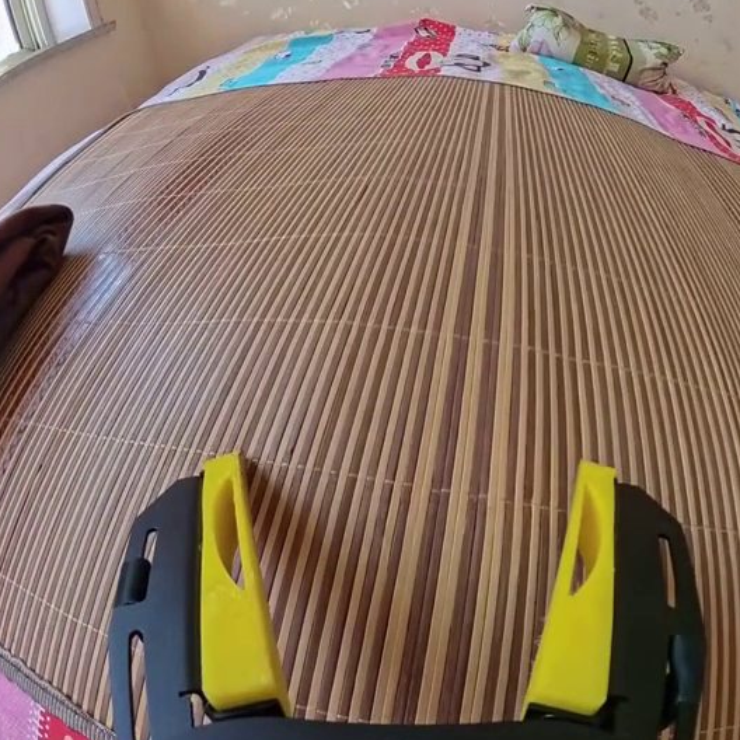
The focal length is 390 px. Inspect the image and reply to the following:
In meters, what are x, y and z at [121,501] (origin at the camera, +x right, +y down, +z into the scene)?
(-0.160, 0.073, 0.215)

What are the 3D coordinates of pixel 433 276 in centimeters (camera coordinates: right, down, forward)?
(4.8, -7.4, 30.6)

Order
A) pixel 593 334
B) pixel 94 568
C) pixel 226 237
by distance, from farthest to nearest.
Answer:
pixel 226 237
pixel 593 334
pixel 94 568

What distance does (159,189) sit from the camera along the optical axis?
1.571 feet

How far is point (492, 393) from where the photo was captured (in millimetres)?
234

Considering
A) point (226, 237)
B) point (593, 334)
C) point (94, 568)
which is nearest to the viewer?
point (94, 568)

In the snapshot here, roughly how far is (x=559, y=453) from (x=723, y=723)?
0.187 m

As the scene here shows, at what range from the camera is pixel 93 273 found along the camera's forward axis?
378mm

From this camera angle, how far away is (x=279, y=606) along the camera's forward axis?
166 mm

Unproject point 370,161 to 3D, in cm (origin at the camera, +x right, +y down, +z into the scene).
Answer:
(-0.4, -24.7, 44.5)

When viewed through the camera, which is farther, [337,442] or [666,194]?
[666,194]

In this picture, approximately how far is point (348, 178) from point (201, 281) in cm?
19.7

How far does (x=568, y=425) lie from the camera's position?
0.709ft

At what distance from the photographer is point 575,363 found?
24.7 centimetres

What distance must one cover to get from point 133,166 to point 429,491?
2.292 feet

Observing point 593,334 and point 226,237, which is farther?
point 226,237

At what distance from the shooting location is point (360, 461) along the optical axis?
0.699ft

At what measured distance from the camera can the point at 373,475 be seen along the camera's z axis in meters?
0.207

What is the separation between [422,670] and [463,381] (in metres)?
0.166

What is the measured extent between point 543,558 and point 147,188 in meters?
0.622

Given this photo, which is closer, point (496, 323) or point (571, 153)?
point (496, 323)

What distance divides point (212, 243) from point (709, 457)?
453 millimetres

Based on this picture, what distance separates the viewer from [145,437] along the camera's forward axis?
24.2 cm
